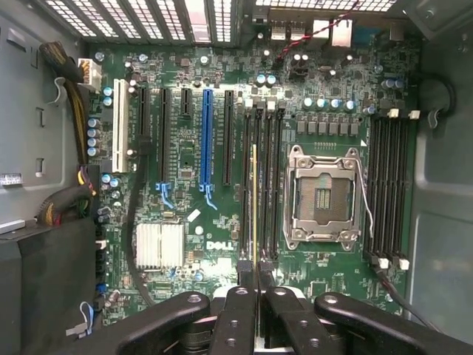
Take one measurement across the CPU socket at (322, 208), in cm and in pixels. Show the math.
Physical span ≈ 8.3 cm
Edge pixels: (321, 241), (324, 157)
Span in pixels = √((324 − 321)² + (241 − 157)²) = 84 px
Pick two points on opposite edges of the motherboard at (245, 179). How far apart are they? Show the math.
Physical span ≈ 30.5 cm
Edge pixels: (102, 184), (412, 174)
Span in pixels = √((412 − 102)² + (184 − 174)²) = 310 px
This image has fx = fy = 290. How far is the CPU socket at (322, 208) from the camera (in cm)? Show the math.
Depth = focal length × physical span ÷ span in pixels = 290 × 8.3 ÷ 84 = 28.7 cm
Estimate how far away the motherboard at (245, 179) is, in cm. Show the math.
Depth = focal length × physical span ÷ span in pixels = 290 × 30.5 ÷ 310 = 28.5 cm
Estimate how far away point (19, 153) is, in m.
0.200
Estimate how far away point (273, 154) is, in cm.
28.3
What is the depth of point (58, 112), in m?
0.244
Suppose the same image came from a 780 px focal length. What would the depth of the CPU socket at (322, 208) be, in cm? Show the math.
Depth = focal length × physical span ÷ span in pixels = 780 × 8.3 ÷ 84 = 77.1 cm
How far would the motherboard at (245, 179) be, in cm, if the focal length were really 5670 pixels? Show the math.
Depth = focal length × physical span ÷ span in pixels = 5670 × 30.5 ÷ 310 = 557.9 cm
